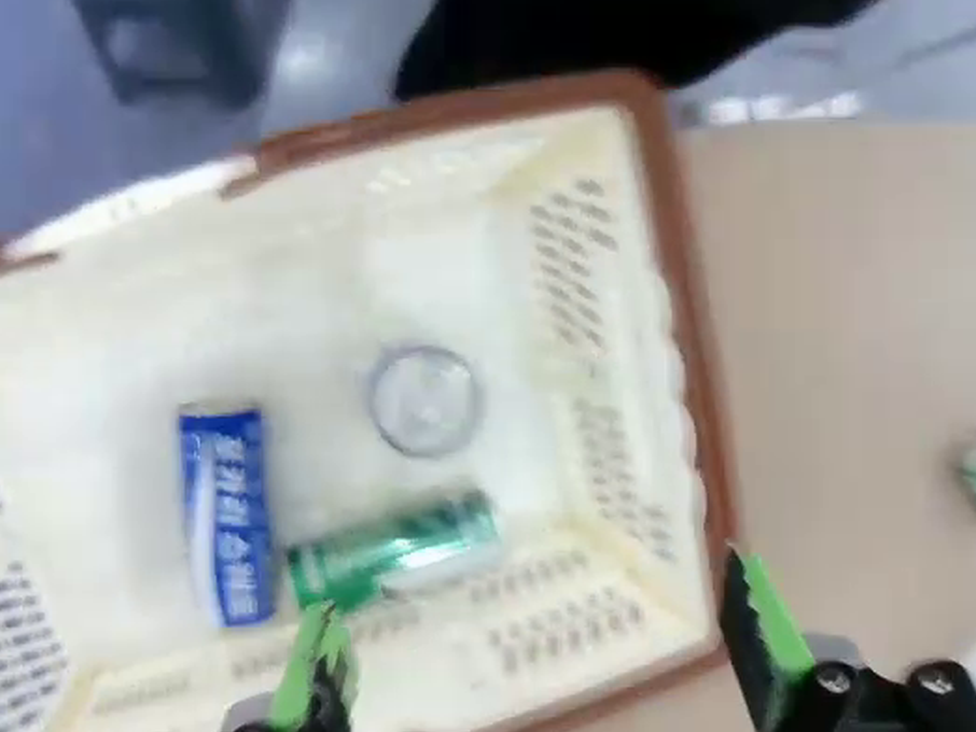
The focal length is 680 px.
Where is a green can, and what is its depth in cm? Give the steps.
Location: (392, 548)
Edge pixels: (295, 586), (496, 522)
Apparent size = sqrt((496 - 295)**2 + (586 - 522)**2) = 211 px
Real size ~ 12.7 cm
Distance from the camera = focal length * real size / apparent size = 680 * 12.7 / 211 = 40.9 cm
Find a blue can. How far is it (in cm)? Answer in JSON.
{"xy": [226, 536], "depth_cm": 36.7}
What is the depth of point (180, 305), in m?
0.382
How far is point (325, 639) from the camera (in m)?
0.130
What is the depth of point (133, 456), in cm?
38.9
